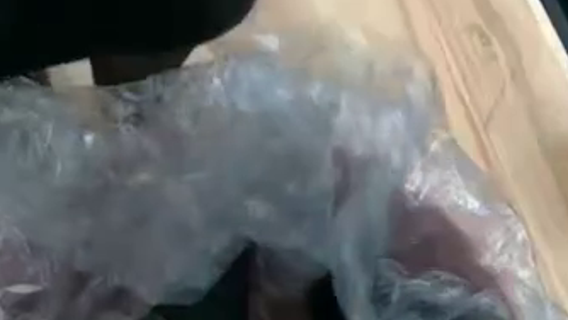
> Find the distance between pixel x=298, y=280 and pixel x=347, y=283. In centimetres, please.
around 1.8 cm
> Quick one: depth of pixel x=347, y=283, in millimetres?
around 86 mm
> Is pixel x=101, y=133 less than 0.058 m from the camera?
no
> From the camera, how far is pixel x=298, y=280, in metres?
around 0.102 m
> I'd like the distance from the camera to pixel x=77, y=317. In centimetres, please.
around 10.1 cm
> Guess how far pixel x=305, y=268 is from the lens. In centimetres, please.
around 10.0 cm
